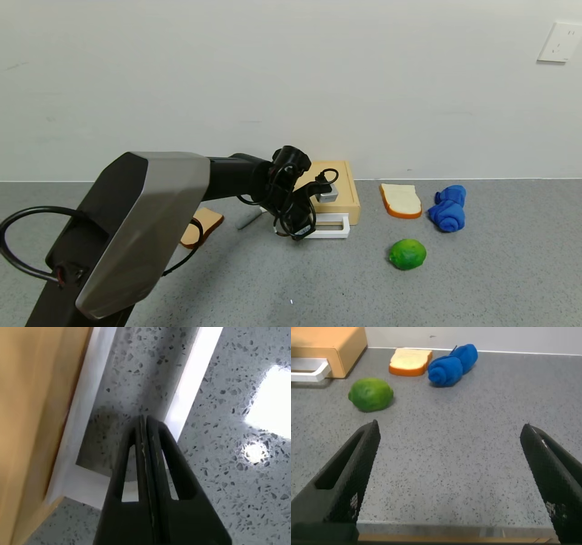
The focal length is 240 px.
Prompt: Give the depth of the handle seen at x=197, y=370 relative to the camera. (in centimetres)
Response: 11.9 cm

Prompt: What's the distance to point x=194, y=455 from the camera position? (in centimetres)
Response: 16.9 cm

Prompt: In this picture, how far from the camera is point x=265, y=443? (in centimetres)
Response: 16.4 cm

Prompt: Need to know the nearer one: point x=257, y=409 or point x=67, y=464.
Response: point x=67, y=464

Prompt: how far away is point x=278, y=537 from the camera in this shot
(in centimetres)
Response: 17.6 cm

Prompt: What depth would a depth sensor at the camera report for point x=277, y=506? (in centimetres)
Response: 17.2 cm

